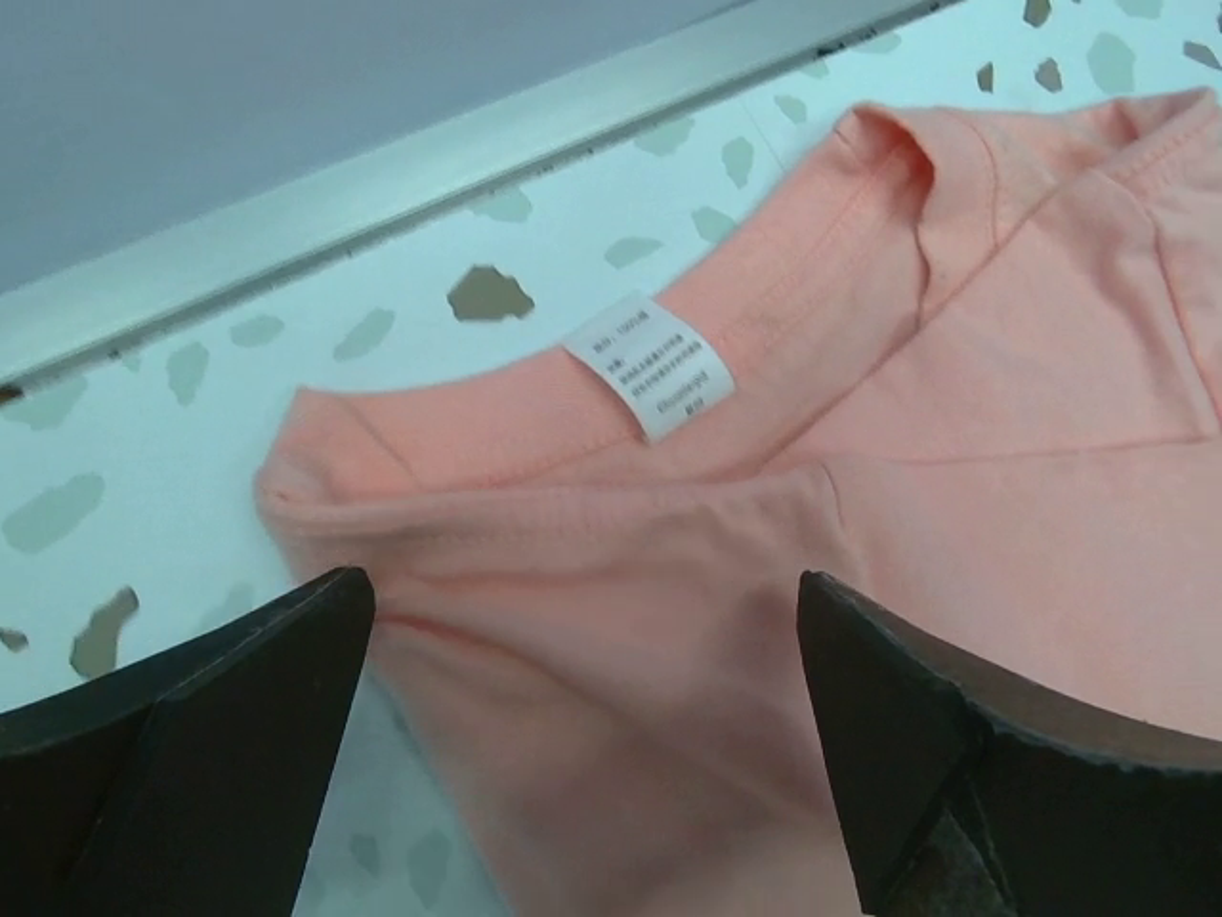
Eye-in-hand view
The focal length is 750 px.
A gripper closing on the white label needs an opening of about 2.4 cm.
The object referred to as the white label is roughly 3.4 cm long.
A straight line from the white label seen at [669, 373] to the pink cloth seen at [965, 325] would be 8.0 cm long.
